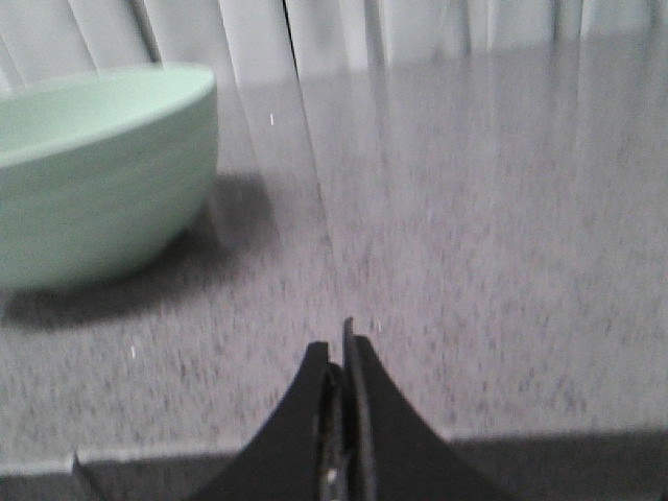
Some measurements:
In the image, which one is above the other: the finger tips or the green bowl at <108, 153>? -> The green bowl at <108, 153>
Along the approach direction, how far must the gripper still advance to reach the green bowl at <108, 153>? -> 0.124 meters
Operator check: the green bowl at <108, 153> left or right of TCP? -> Left
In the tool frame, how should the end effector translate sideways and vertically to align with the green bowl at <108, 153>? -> 0.101 meters left; 0.026 meters up
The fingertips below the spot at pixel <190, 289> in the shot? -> Yes
